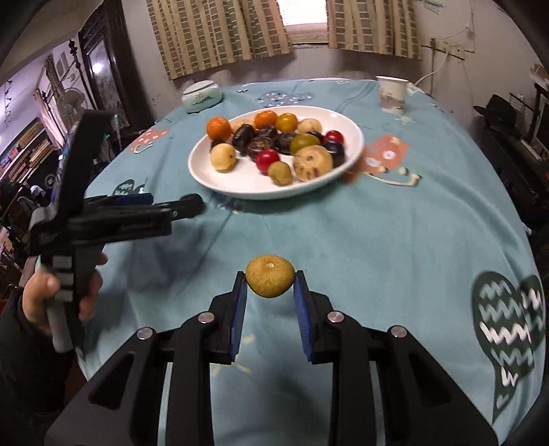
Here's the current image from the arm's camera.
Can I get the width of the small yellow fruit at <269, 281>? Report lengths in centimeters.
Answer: Roughly 2.7 cm
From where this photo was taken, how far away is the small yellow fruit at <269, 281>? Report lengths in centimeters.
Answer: Roughly 10.7 cm
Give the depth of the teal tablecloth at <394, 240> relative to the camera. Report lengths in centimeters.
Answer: Roughly 17.6 cm
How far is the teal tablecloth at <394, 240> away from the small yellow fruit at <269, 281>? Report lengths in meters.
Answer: Roughly 0.137 m
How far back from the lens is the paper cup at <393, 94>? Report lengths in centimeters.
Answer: Roughly 32.4 cm
